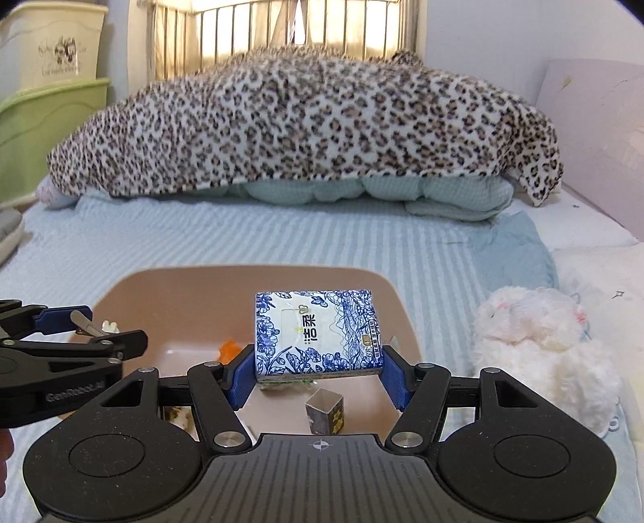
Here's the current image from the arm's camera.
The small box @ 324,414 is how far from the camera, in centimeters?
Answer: Its depth is about 22.8 cm.
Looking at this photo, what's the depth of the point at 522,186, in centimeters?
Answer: I'd estimate 59.9 cm.
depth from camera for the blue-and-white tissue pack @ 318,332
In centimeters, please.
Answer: About 12.9 cm.
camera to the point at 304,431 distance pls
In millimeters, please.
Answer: I'd say 262 mm.
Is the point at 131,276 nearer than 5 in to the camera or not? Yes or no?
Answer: no
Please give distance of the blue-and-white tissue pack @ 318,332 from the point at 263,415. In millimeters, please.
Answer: ~191 mm
